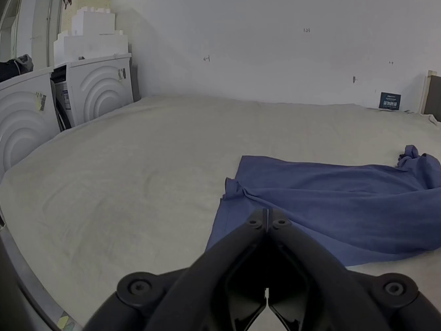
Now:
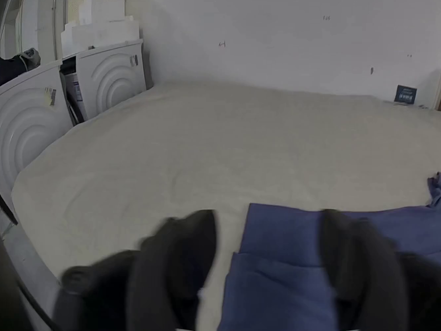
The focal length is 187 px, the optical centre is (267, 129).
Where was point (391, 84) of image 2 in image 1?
[375, 92]
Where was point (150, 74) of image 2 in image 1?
[137, 88]
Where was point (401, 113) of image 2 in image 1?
[385, 118]
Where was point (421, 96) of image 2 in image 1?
[406, 102]
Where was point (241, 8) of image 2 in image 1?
[225, 23]
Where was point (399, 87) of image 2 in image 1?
[383, 94]
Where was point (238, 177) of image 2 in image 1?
[211, 176]
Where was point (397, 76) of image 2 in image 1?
[380, 83]
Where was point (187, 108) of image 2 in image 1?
[169, 117]
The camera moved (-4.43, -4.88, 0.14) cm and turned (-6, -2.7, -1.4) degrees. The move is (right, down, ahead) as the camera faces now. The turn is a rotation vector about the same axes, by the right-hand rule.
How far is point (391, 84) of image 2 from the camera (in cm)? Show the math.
Same point in image 1: (375, 92)
Lens distortion: too large to triangulate
Estimated depth ≈ 106.5 cm
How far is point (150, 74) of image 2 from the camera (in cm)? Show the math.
Same point in image 1: (137, 88)
Lens distortion: too large to triangulate
Estimated depth ≈ 127.5 cm
